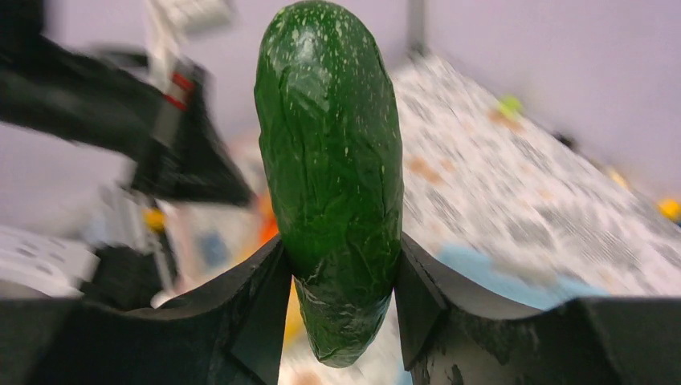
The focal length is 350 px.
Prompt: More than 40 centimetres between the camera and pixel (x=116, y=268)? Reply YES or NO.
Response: YES

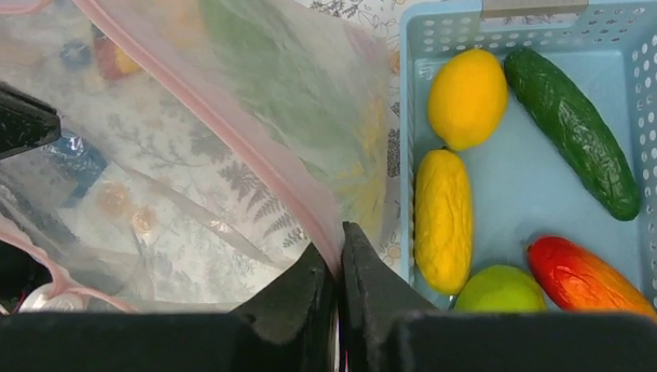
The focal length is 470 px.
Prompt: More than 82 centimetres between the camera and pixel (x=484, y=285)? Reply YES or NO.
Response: NO

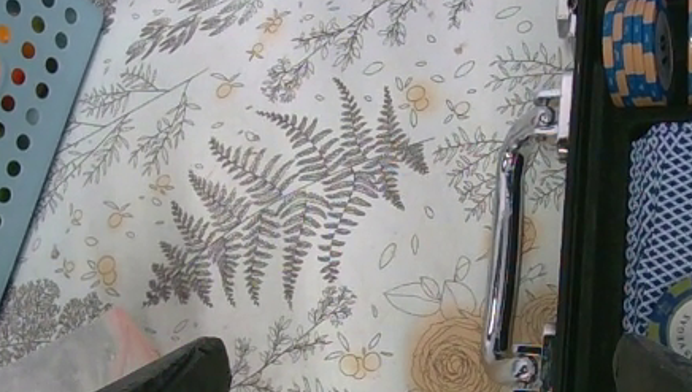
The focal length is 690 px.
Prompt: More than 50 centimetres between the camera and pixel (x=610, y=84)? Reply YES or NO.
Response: NO

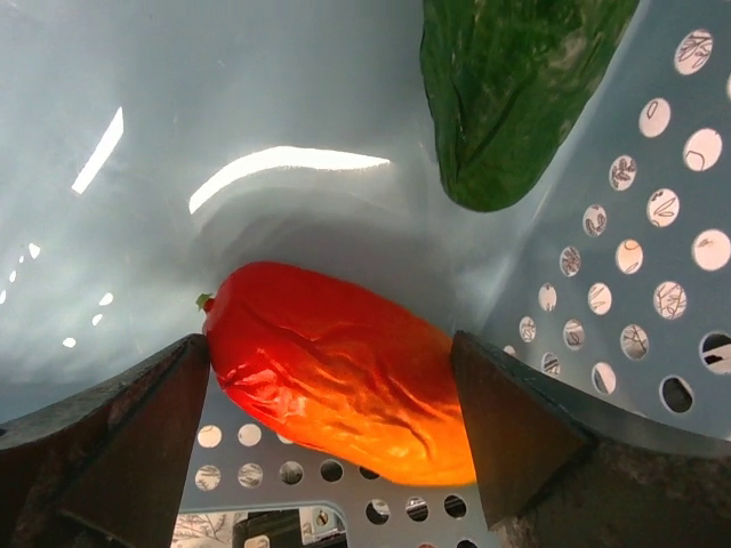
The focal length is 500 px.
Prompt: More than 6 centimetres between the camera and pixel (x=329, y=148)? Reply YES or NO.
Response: YES

